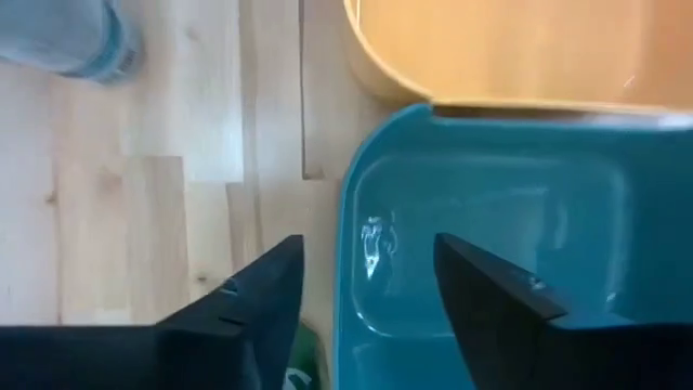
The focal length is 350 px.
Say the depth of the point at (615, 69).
approximately 11.1 in
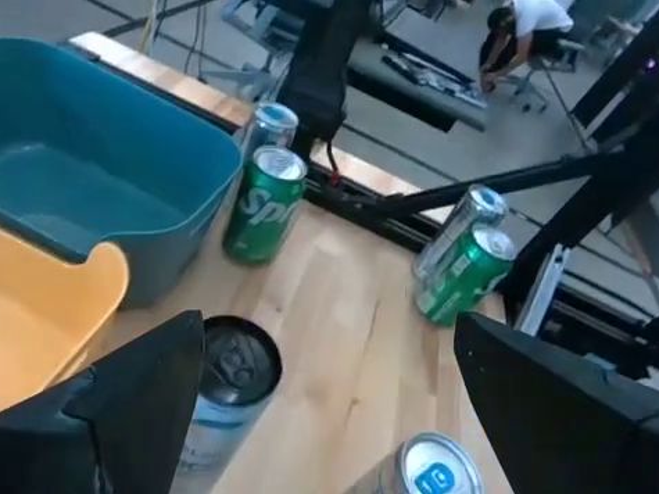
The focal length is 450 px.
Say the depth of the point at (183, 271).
approximately 17.7 in
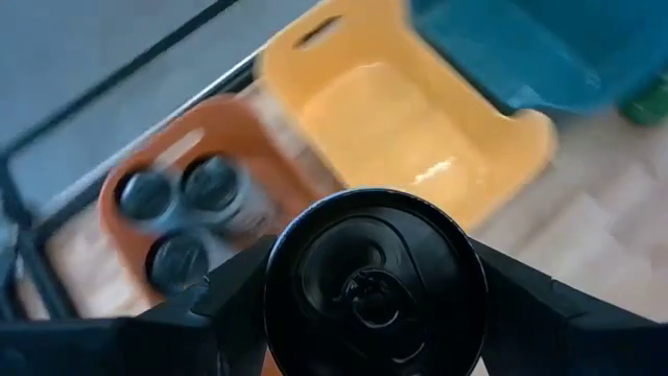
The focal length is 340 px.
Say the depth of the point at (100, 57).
approximately 62.3 in
